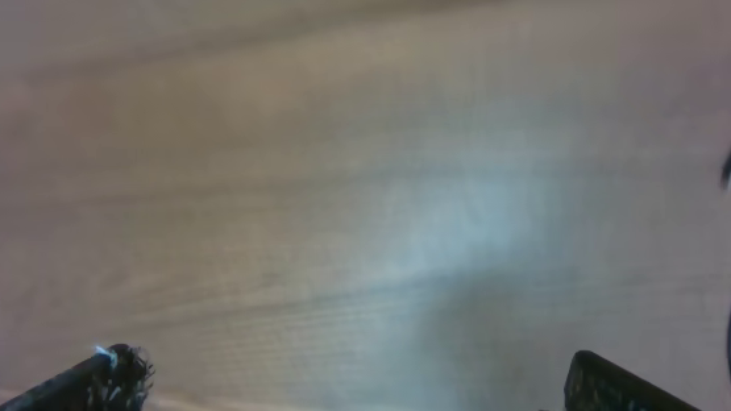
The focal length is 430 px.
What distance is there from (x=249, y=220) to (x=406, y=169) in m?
0.163

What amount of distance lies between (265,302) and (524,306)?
0.235 m

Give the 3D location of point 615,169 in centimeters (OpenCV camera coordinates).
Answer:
(20.6, -3.0, 35.3)

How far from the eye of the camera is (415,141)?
396 millimetres

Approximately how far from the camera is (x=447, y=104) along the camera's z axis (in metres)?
0.394

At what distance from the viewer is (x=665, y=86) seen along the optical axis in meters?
0.353

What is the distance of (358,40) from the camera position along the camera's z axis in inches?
16.77

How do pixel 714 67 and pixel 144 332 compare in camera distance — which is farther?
pixel 144 332

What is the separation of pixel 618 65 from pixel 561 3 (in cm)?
7.5

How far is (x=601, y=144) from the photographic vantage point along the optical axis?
358 millimetres

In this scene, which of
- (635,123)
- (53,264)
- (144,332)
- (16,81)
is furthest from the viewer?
(16,81)

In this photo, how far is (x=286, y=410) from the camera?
387 mm

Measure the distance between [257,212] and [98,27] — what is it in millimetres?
266

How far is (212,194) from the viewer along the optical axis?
439mm

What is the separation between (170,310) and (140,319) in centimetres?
3.8

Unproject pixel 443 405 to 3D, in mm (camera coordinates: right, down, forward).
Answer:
(65, 168, 356)

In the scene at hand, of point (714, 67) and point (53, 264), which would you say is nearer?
point (714, 67)

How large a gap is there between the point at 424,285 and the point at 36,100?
51.8 centimetres

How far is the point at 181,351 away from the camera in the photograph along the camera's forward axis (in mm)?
421

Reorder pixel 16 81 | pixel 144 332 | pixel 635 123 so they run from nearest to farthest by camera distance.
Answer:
pixel 635 123, pixel 144 332, pixel 16 81

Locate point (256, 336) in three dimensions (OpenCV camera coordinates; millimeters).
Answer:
(-104, 125, 404)

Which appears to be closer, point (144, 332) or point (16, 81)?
point (144, 332)

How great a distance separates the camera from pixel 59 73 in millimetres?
514
